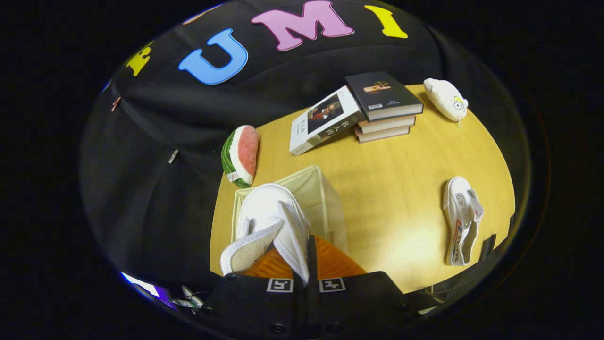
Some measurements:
[request] Please report the distance between the lens and the bench seen at (x=391, y=179). In centimetres, please. Just the number.
[reply] 34.9
[request] Need to know the nearer one: the point at (x=373, y=116) or the point at (x=438, y=195).
[reply] point at (x=438, y=195)
[request] How far away does the point at (x=260, y=240) sit from the point where this was shot? In centimetres, please. Just the number.
[reply] 10.6
[request] What depth does the camera see the point at (x=390, y=75) at? In centimetres, please. Just the number.
[reply] 37.5
[request] How far away does the point at (x=317, y=149) sit from the point where this was shot? In centimetres, please. Just the number.
[reply] 50.3
[request] Has the point at (x=316, y=144) got more than 30 cm of space between it and the camera?
[reply] Yes.
